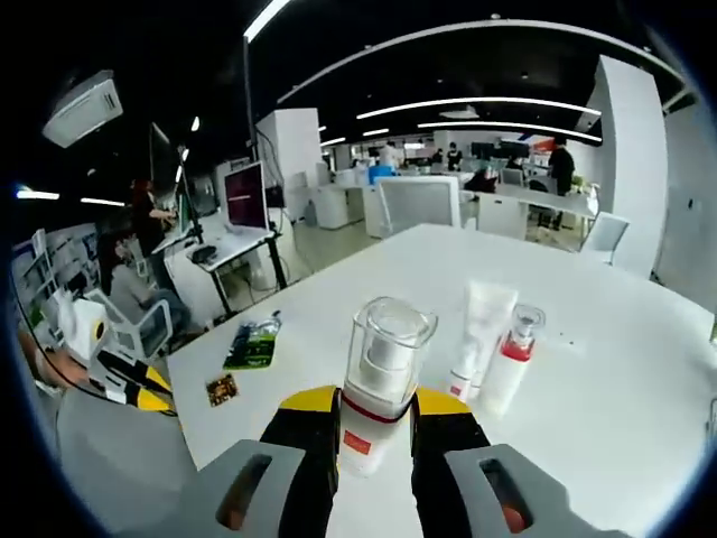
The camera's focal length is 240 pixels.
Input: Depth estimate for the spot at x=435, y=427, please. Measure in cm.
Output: 7.0 centimetres
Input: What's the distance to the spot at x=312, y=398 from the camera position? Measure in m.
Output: 0.089 metres
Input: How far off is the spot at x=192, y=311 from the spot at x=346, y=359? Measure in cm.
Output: 170.8 centimetres
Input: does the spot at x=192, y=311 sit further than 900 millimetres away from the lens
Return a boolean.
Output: true
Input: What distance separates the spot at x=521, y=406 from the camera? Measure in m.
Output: 0.263 metres
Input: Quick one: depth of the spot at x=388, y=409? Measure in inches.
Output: 3.3 inches
